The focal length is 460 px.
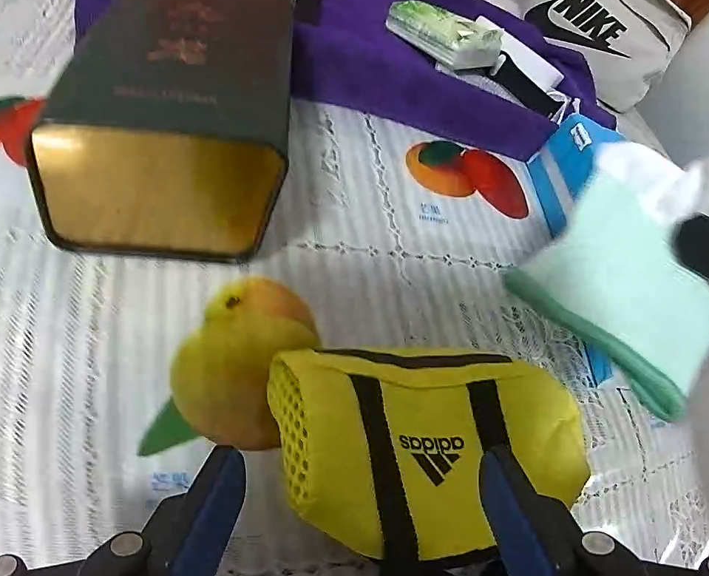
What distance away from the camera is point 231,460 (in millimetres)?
101

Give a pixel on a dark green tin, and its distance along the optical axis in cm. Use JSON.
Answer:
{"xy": [172, 120], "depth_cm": 11.0}

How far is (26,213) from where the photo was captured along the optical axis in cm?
14.3

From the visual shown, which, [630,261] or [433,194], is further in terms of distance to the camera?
[433,194]

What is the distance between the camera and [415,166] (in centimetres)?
23.6

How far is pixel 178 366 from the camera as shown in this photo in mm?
139

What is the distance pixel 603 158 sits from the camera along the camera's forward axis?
5.51 inches

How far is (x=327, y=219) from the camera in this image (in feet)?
0.64

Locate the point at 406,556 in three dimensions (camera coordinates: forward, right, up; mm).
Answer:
(107, 14, -72)

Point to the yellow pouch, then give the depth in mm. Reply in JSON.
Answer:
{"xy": [431, 453], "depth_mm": 128}

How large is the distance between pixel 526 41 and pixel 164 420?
16.79 inches

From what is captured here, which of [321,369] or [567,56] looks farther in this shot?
[567,56]

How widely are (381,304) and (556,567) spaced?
0.13 metres

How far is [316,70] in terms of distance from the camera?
218 millimetres

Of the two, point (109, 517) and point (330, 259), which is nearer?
point (109, 517)

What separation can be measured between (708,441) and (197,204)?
328 millimetres

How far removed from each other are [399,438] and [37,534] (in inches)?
4.51

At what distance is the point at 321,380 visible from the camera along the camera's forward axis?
0.13 m

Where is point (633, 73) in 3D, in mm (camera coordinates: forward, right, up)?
(421, 325, 265)
